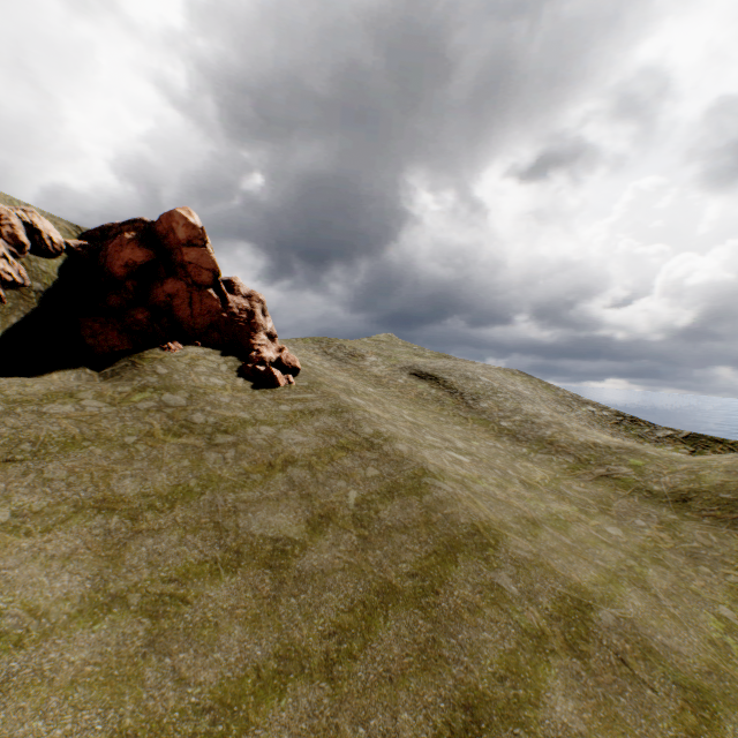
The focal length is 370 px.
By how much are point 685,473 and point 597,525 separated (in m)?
10.4

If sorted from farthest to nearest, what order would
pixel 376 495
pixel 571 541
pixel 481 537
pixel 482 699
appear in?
1. pixel 571 541
2. pixel 376 495
3. pixel 481 537
4. pixel 482 699

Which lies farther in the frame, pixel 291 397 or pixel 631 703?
pixel 291 397

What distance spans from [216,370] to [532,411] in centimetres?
2940

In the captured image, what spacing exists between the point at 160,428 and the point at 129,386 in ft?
11.4

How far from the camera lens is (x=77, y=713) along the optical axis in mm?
6688

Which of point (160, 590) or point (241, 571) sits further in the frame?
point (241, 571)

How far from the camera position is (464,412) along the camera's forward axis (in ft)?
112

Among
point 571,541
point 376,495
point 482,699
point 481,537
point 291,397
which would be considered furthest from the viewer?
point 291,397

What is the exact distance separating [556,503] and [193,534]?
17.6m

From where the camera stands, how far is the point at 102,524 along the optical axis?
10.5 meters

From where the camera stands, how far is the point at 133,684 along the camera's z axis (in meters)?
7.42

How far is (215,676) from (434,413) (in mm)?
26932

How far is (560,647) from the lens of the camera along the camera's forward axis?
1008cm

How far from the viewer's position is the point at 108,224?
77.1 feet

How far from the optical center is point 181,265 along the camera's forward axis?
2192 cm

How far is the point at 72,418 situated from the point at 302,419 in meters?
8.96

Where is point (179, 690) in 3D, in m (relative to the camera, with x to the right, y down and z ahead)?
(-3.87, 6.56, 7.54)

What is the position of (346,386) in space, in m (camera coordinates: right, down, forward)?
(-1.49, 1.19, 24.52)

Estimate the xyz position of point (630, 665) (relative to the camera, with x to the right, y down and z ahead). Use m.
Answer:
(7.13, 8.11, 10.08)

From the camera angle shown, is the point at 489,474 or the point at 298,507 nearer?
the point at 298,507

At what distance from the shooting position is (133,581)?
367 inches

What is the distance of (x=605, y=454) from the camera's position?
27.1 meters
